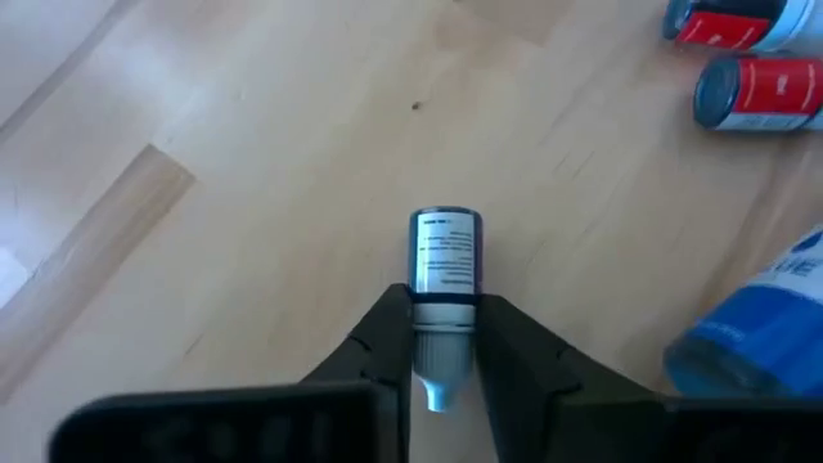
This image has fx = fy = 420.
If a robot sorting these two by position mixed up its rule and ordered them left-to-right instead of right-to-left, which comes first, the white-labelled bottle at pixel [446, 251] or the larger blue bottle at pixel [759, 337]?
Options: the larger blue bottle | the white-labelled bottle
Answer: the white-labelled bottle
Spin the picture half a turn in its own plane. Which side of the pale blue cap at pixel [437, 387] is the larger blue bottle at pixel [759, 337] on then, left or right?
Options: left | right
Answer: left
